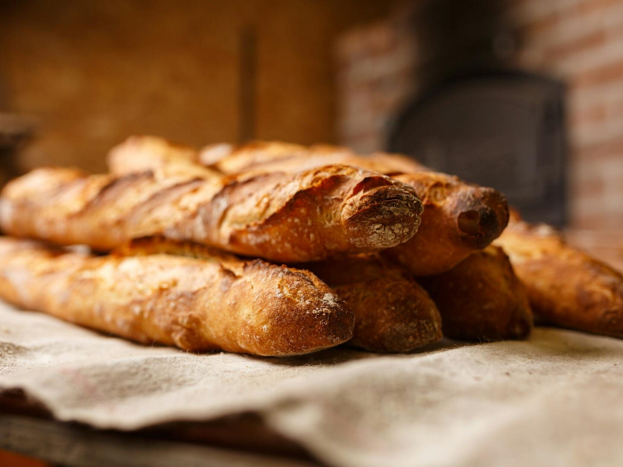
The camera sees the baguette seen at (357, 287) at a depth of 58 cm.
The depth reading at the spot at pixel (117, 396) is 48 cm.
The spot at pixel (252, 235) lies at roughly 59 cm from the camera.
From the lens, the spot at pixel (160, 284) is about 63 cm away.
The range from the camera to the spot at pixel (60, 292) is 72 cm.
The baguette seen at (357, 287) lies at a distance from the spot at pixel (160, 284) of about 15 cm.
